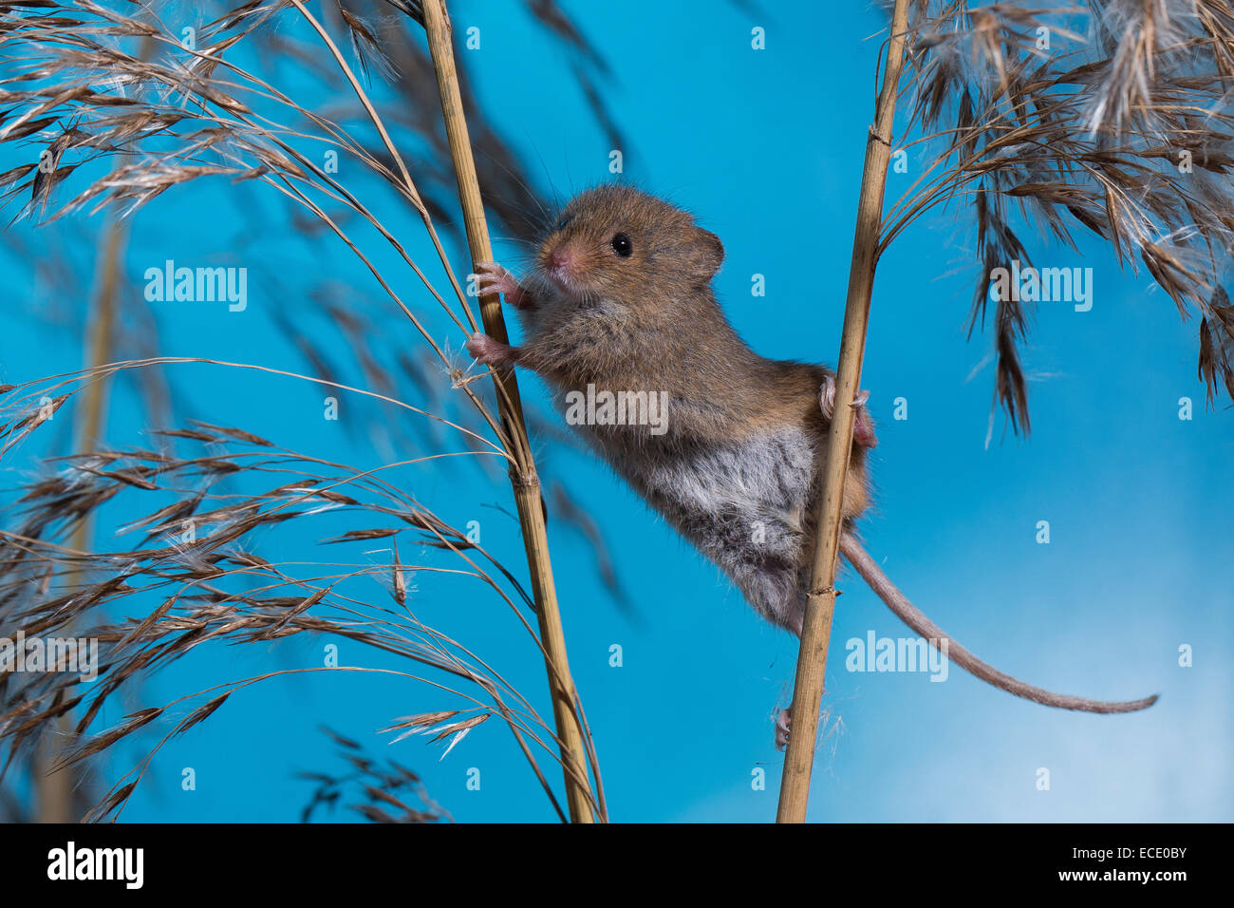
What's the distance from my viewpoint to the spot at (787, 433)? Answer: 17.9 centimeters
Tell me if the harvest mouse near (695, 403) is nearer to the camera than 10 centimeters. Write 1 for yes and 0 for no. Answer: 0
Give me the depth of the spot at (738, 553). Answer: 17.9 centimeters
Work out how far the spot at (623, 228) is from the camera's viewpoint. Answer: 19.0 centimeters
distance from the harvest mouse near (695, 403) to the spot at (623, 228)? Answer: 2.8 centimeters
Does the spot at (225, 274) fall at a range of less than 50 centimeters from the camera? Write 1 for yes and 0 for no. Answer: 1
